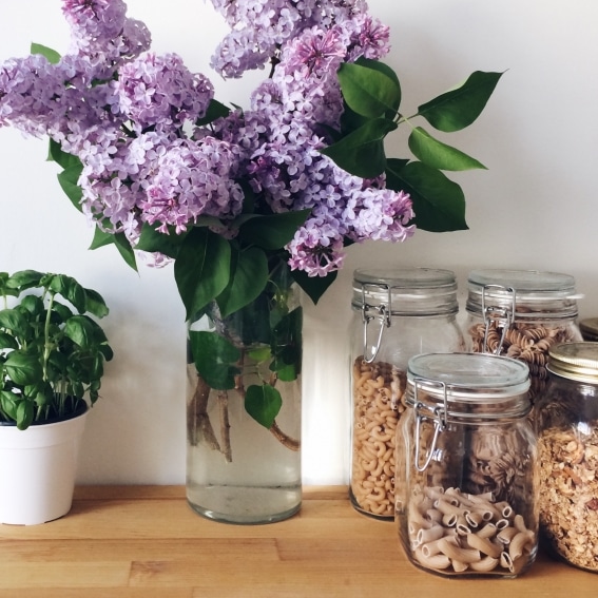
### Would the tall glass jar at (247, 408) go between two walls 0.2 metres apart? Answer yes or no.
Yes

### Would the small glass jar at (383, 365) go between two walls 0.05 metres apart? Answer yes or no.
No

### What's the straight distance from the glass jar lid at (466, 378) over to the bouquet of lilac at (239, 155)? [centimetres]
27.3 centimetres

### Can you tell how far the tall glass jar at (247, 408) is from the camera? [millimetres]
1120 millimetres

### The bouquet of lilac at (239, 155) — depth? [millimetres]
1054 millimetres

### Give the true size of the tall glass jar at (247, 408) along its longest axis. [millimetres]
241 millimetres

